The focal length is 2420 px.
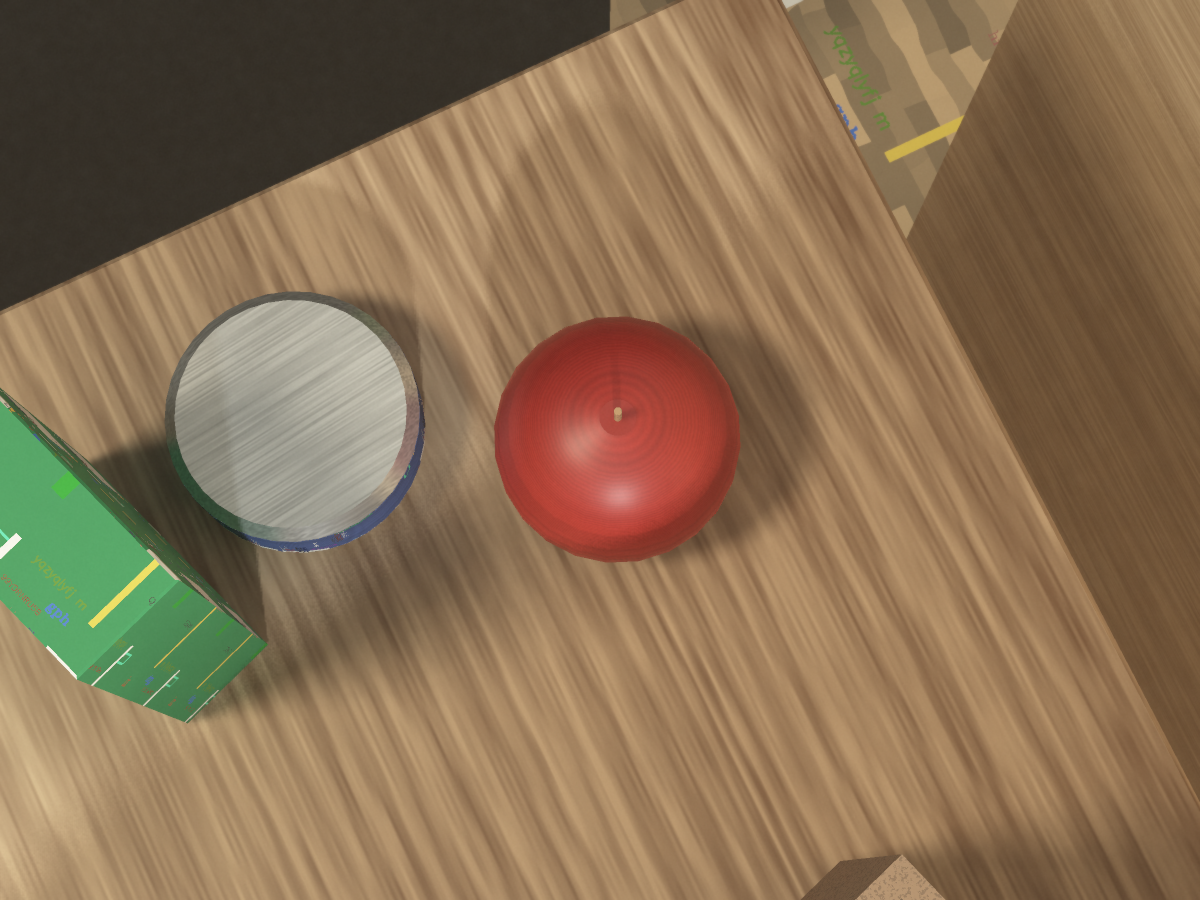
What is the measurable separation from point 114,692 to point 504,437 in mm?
158

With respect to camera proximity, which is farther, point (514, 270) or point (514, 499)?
point (514, 270)

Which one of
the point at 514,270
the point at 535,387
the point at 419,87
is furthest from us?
the point at 419,87

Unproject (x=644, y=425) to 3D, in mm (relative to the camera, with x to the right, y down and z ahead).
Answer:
(14, -8, 762)

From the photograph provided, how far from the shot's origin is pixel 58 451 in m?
0.684

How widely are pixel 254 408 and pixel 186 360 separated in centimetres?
2.9

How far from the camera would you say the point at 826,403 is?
2.753ft

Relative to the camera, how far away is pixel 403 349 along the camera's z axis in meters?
0.843

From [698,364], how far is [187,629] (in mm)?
187

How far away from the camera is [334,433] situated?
80.2cm

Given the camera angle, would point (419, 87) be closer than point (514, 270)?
No

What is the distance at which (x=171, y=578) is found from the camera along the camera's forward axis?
650 millimetres

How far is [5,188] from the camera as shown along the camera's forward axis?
1.137 m

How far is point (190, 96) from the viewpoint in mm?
1136

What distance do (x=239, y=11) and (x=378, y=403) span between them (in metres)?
0.332

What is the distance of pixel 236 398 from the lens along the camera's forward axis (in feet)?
2.637

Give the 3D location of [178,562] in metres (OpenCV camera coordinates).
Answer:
(-0.131, 0.035, 0.754)

